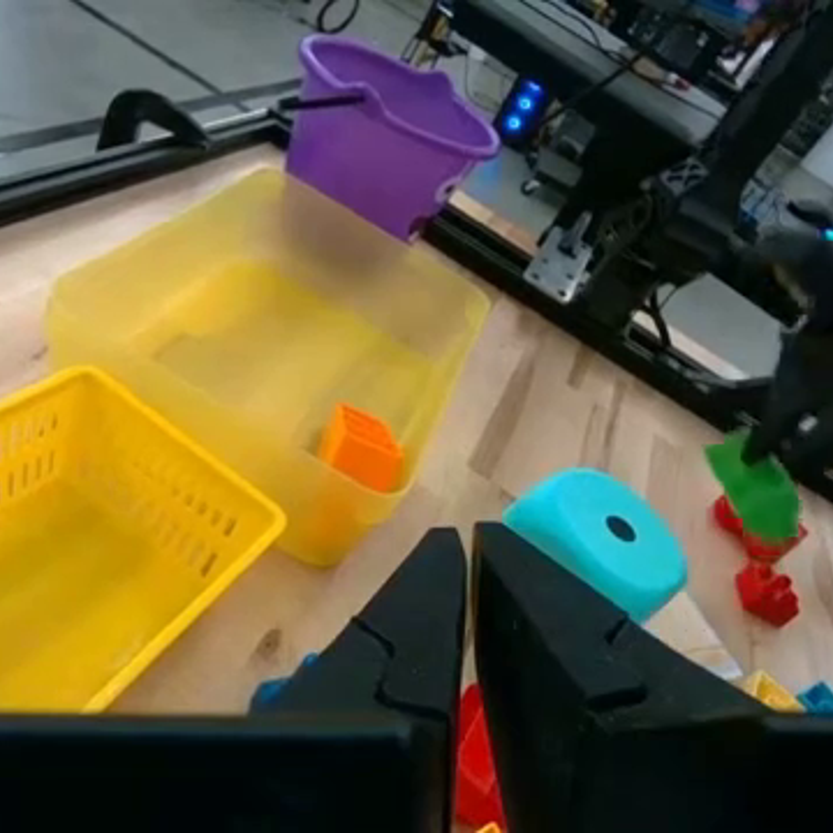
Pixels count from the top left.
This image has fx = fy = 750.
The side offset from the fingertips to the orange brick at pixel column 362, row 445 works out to 28 millimetres left.
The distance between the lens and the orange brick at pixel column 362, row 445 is 358 millimetres.
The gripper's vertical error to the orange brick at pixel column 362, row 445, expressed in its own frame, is 76 millimetres down.
